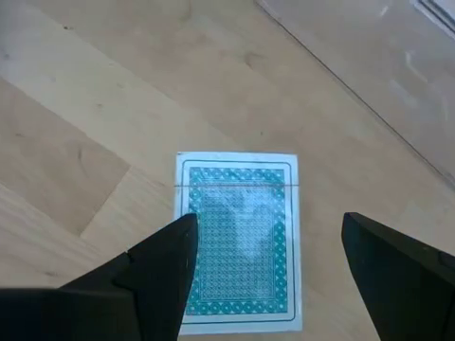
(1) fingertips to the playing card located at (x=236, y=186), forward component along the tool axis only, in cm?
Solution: 6.7 centimetres or so.
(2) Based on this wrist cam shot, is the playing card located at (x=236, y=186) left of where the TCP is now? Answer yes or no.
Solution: Yes.
